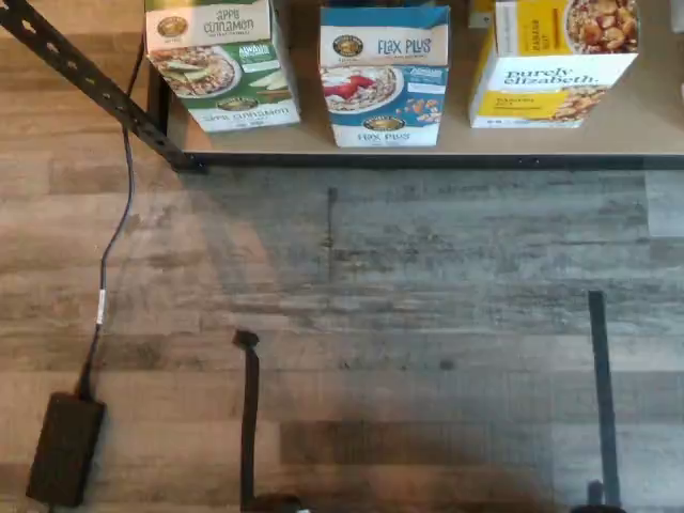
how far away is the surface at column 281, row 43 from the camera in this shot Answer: roughly 687 millimetres
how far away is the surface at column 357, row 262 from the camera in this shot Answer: roughly 878 millimetres
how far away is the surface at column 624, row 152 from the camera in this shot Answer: roughly 796 millimetres
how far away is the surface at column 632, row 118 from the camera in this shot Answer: roughly 802 millimetres
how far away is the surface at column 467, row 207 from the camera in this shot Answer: roughly 878 millimetres
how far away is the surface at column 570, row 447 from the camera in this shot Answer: roughly 827 millimetres
